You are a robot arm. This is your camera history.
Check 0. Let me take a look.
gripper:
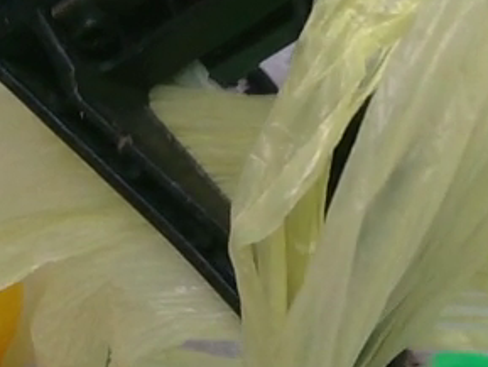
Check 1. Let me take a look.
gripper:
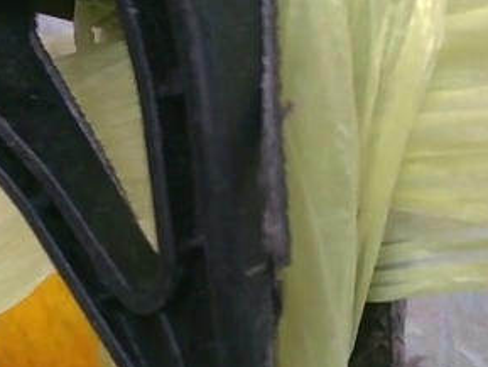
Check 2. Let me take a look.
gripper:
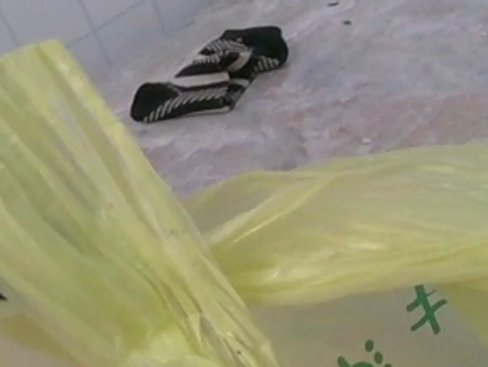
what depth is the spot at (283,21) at approx. 0.709 metres
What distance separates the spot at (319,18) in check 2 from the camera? approx. 0.691 metres
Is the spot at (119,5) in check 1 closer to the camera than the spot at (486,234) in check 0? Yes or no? yes
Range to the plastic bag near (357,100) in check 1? approx. 0.080 metres
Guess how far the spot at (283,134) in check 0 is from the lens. approx. 0.083 metres
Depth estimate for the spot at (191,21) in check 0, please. approx. 0.100 metres
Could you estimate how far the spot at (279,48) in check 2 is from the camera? approx. 0.629 metres
